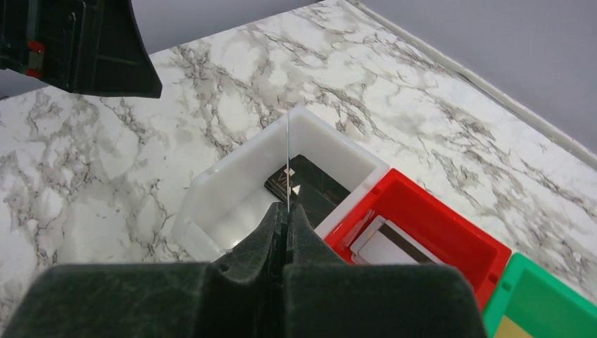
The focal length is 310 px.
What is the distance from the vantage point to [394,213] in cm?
31.0

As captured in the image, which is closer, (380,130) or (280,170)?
(280,170)

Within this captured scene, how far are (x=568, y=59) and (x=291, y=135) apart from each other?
1.296 feet

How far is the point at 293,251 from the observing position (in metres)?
0.086

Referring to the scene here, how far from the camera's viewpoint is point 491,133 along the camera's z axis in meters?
0.434

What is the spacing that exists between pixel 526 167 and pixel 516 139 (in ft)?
0.164

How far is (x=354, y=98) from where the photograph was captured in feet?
1.513

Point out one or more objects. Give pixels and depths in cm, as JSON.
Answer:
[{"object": "thin credit card", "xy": [288, 158], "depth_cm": 35.4}, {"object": "white bin", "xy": [211, 198], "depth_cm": 29.0}, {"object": "silver card", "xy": [395, 246], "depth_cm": 30.5}, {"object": "red bin", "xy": [450, 225], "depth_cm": 26.7}, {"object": "black card", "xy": [313, 184], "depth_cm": 34.7}]

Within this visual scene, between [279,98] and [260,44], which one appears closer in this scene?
[279,98]

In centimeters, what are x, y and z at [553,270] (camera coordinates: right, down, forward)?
(27.0, 10.6, 32.2)

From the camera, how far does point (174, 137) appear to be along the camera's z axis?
0.399 metres

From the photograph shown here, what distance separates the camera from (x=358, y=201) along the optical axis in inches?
10.56

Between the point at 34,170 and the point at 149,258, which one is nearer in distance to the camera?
the point at 149,258

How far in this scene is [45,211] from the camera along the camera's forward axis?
330 millimetres

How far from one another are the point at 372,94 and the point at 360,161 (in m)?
0.205

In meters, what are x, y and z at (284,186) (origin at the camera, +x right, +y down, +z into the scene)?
(-0.018, 0.017, 0.345)

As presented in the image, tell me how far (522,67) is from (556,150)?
135mm

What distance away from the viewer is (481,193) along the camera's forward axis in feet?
1.225
